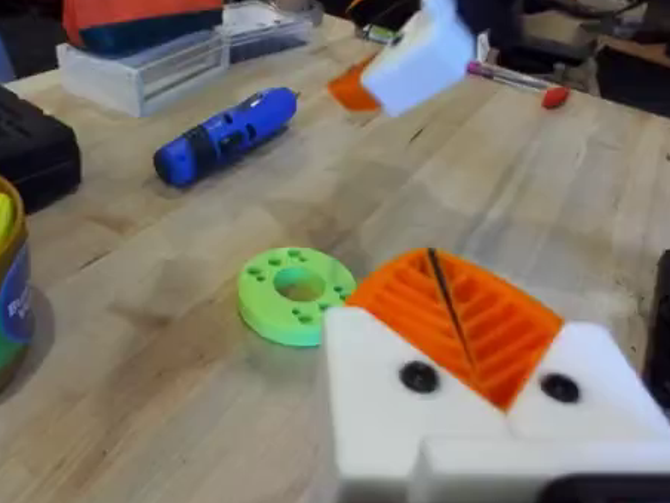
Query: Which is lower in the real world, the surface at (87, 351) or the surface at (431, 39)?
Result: surface at (87, 351)
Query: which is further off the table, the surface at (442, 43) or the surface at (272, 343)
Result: surface at (442, 43)
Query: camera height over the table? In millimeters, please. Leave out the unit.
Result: 282
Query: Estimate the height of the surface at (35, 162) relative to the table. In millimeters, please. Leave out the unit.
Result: 44
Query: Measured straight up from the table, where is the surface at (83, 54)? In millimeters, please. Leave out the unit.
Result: 53
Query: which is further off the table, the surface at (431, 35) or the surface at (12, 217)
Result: surface at (431, 35)
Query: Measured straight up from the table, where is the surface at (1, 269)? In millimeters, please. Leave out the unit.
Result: 89
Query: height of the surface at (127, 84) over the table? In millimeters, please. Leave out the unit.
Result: 36
